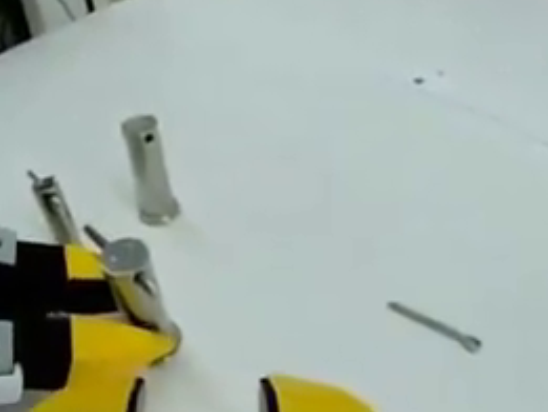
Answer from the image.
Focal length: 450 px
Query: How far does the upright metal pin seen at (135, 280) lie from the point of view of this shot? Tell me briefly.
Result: Looks like 15.5 centimetres.
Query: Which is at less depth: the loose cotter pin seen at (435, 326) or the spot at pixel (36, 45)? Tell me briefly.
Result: I'd say the loose cotter pin seen at (435, 326).
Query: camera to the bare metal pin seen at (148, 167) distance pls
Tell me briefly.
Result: 23.3 centimetres from the camera.
